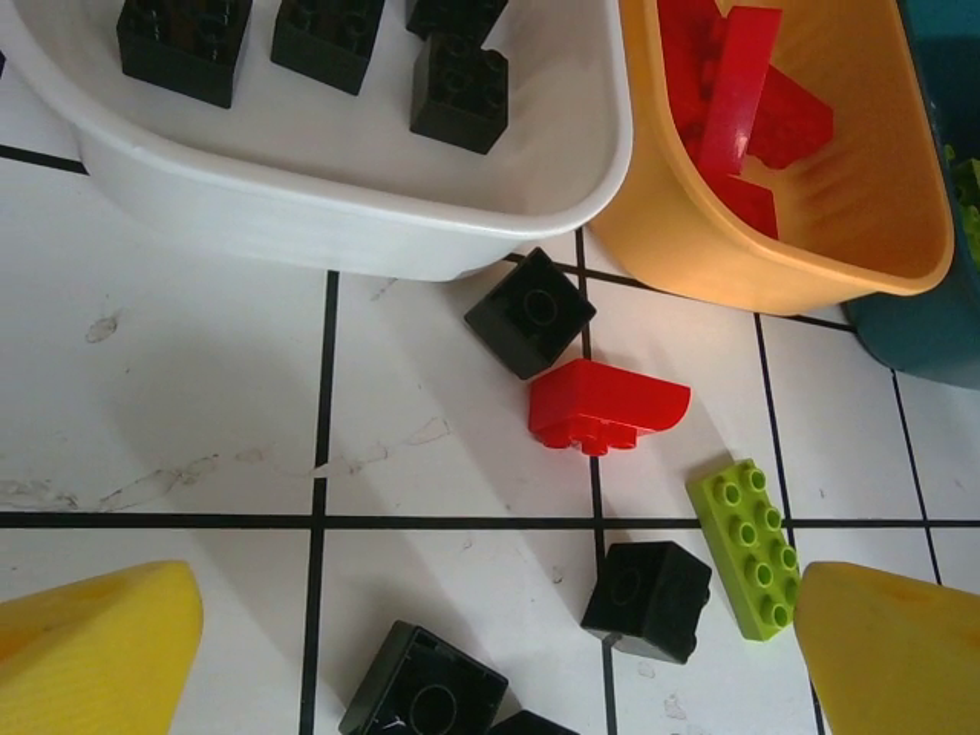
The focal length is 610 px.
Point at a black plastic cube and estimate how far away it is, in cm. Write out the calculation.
Location: (648, 601)
Opposite edges: (598, 584), (700, 610)
Size in pixels = √((700 − 598)² + (610 − 584)²) = 105 px
True size ≈ 3.4 cm
Depth = focal length × true size ÷ size in pixels = 610 × 3.4 ÷ 105 = 19.8 cm
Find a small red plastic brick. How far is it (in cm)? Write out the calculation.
Location: (597, 406)
Opposite edges: (531, 395), (675, 425)
Size in pixels = √((675 − 531)² + (425 − 395)²) = 147 px
True size ≈ 5.0 cm
Depth = focal length × true size ÷ size in pixels = 610 × 5.0 ÷ 147 = 20.7 cm
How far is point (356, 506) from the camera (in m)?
0.184
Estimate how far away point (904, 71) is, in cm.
28.1
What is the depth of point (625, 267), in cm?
24.8
